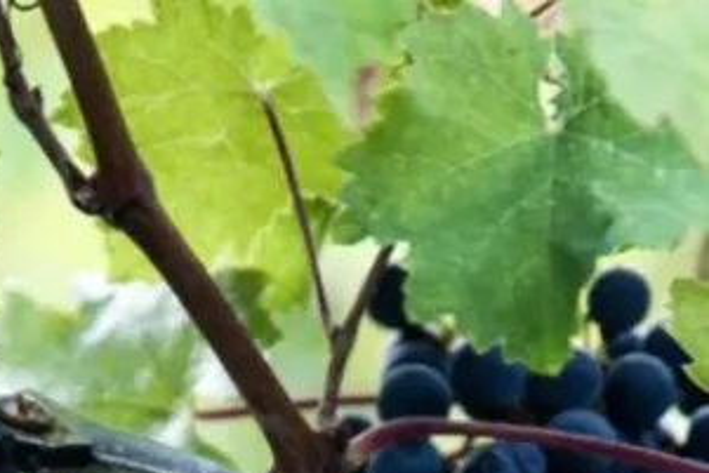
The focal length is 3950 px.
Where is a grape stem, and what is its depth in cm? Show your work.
Location: (300, 210)
Opposite edges: (264, 92), (330, 332)
Span in pixels = √((330 − 264)² + (332 − 92)²) = 249 px
Actual span ≈ 4.2 cm
Distance from the camera = focal length × actual span / span in pixels = 3950 × 4.2 / 249 = 66.6 cm
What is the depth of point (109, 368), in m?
0.724
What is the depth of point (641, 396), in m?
0.678
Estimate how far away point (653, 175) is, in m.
0.612
